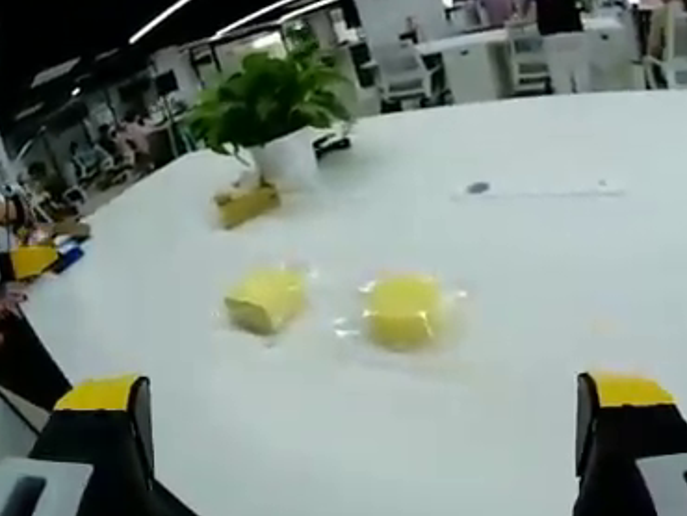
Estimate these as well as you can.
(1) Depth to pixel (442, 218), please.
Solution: 0.584 m from the camera.
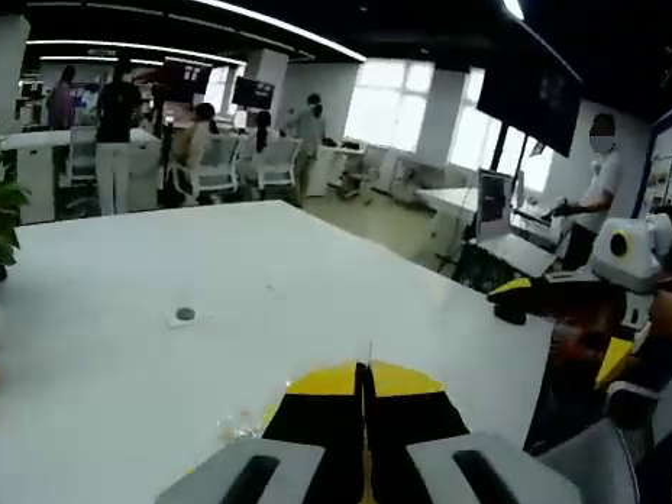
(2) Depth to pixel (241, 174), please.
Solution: 3.189 m from the camera.
